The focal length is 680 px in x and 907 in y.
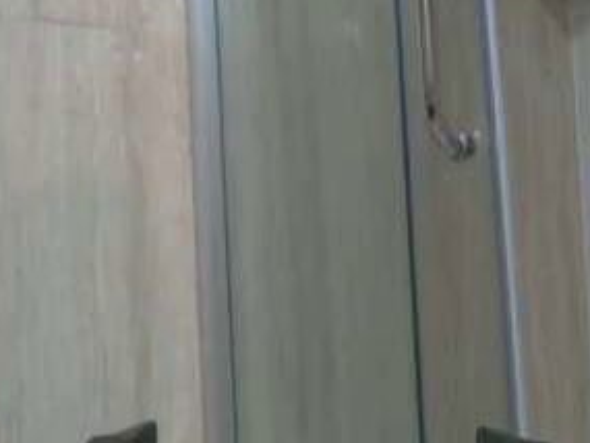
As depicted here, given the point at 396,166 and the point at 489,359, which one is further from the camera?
the point at 396,166

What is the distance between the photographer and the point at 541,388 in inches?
49.57

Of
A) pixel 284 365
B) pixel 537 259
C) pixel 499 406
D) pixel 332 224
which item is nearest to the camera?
pixel 499 406

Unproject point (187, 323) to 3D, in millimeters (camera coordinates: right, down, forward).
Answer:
(-143, 102, 898)

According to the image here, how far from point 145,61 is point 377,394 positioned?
460 mm

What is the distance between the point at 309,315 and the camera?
2.492ft

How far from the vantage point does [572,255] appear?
1.34 m

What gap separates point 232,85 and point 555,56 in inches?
30.19

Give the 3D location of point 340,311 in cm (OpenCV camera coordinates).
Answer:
(4.8, 7.1, 71.1)

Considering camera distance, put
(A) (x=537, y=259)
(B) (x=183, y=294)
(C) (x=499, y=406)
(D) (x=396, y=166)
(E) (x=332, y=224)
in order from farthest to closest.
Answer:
(A) (x=537, y=259) > (B) (x=183, y=294) > (E) (x=332, y=224) > (D) (x=396, y=166) > (C) (x=499, y=406)

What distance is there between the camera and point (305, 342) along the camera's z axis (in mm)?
763

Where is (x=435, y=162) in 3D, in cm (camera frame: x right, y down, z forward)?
(12.5, -3.9, 60.0)

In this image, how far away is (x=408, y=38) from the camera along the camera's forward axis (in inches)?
24.13

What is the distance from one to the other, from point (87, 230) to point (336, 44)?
35.8 centimetres

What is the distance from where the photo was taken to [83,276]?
32.62 inches

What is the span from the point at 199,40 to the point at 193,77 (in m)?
0.04

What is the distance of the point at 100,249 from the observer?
841 millimetres

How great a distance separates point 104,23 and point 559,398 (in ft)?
3.21

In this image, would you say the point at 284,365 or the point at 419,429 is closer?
the point at 419,429

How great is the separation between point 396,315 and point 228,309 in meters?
0.31

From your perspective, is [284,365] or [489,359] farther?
[284,365]

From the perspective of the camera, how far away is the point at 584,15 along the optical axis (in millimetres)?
1359

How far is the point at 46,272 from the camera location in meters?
0.81
